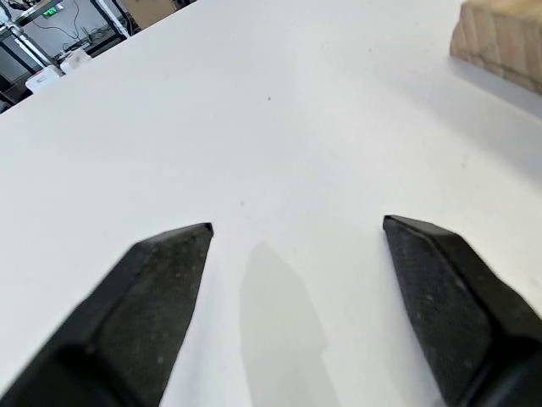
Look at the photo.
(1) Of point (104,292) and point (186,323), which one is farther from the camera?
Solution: point (186,323)
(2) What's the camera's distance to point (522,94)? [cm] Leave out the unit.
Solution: 12.4
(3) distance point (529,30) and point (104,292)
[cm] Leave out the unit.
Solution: 18.3
